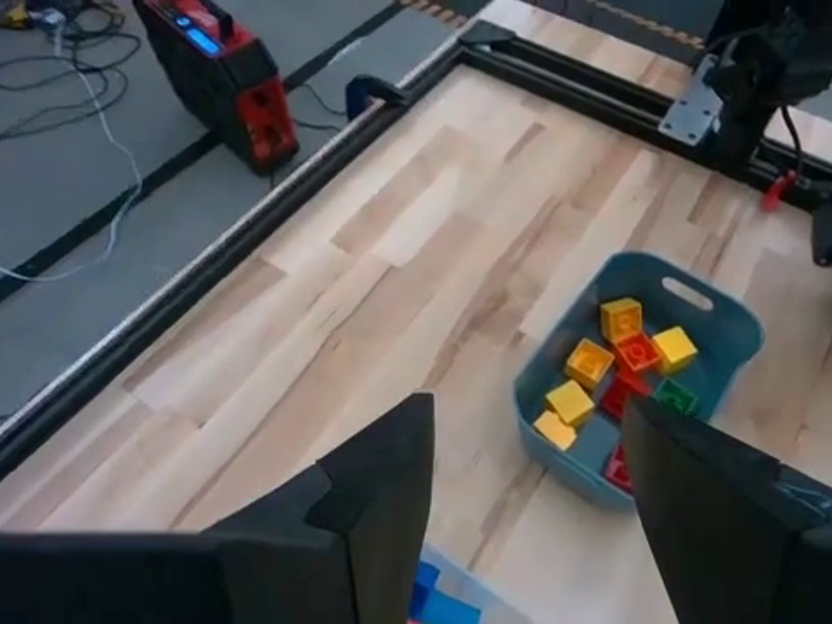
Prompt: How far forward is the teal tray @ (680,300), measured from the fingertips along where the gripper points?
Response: Roughly 38.4 centimetres

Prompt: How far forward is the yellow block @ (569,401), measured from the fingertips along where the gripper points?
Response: Roughly 32.0 centimetres

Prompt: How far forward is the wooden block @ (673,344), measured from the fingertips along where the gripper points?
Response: Roughly 36.9 centimetres

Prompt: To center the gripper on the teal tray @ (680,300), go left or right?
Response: Right

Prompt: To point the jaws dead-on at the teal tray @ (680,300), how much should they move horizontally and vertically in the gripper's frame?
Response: Right 16.9 centimetres, then down 10.3 centimetres

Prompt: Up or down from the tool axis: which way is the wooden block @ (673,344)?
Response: Down

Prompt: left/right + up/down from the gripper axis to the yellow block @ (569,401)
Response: Right 6.3 centimetres, then down 17.0 centimetres

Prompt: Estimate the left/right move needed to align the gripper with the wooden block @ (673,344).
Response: Right 16.2 centimetres

